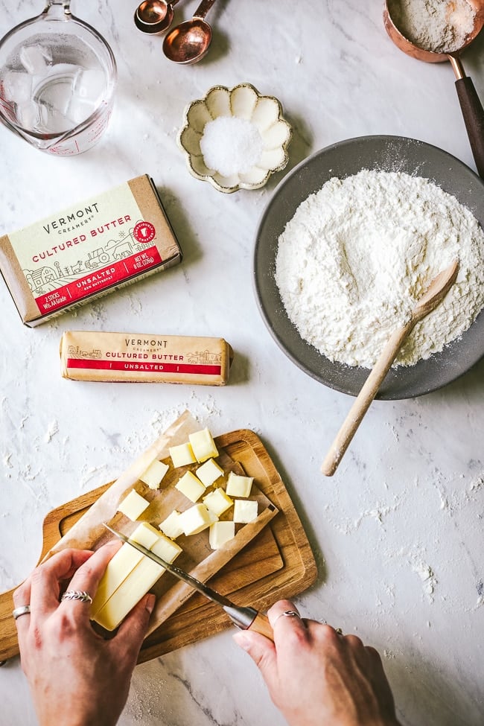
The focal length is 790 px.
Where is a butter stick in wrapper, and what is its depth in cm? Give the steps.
Position in the image: (145, 357)
Edge pixels: (60, 354), (231, 360)
Apparent size = √((231 − 60)² + (360 − 354)²) = 171 px
True size ≈ 12.0 cm
Depth = focal length × true size ÷ apparent size = 790 × 12.0 ÷ 171 = 55.4 cm
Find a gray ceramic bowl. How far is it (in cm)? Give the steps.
Position in the image: (312, 183)
Edge pixels: (363, 136), (379, 397)
Apparent size = √((379 − 363)² + (397 − 136)²) = 261 px
True size ≈ 17.9 cm
Depth = focal length × true size ÷ apparent size = 790 × 17.9 ÷ 261 = 54.2 cm
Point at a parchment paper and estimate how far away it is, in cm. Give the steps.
Position in the image: (158, 511)
Edge pixels: (82, 516), (267, 523)
Apparent size = √((267 − 82)² + (523 − 516)²) = 185 px
True size ≈ 12.9 cm
Depth = focal length × true size ÷ apparent size = 790 × 12.9 ÷ 185 = 55.1 cm
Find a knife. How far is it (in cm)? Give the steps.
Position in the image: (212, 595)
Edge pixels: (105, 525), (273, 635)
Apparent size = √((273 − 105)² + (635 − 525)²) = 201 px
True size ≈ 13.0 cm
Depth = focal length × true size ÷ apparent size = 790 × 13.0 ÷ 201 = 51.1 cm
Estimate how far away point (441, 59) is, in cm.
57.1
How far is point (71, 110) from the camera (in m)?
0.568
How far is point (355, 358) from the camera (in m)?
0.539
